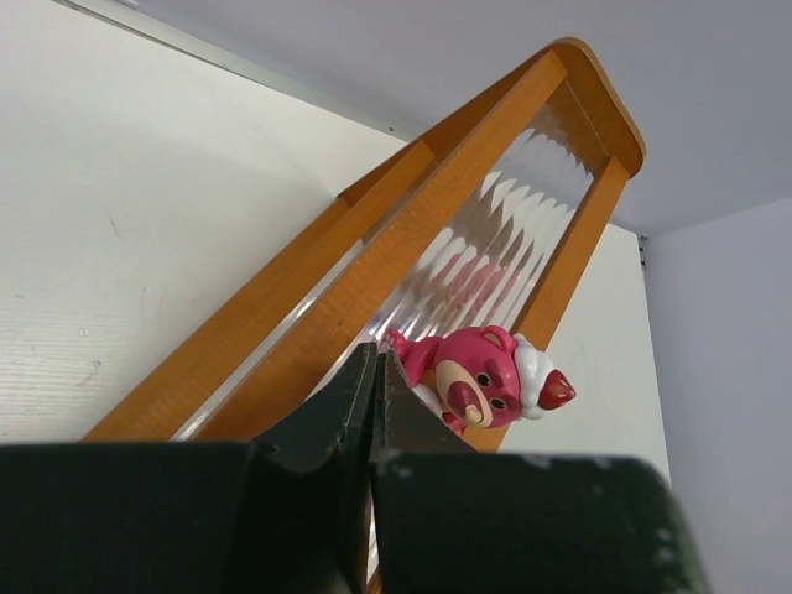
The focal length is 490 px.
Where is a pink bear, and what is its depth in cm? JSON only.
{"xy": [493, 380], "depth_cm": 15.9}
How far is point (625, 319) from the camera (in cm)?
88.8
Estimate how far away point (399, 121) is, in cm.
63.6
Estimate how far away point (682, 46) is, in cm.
51.6
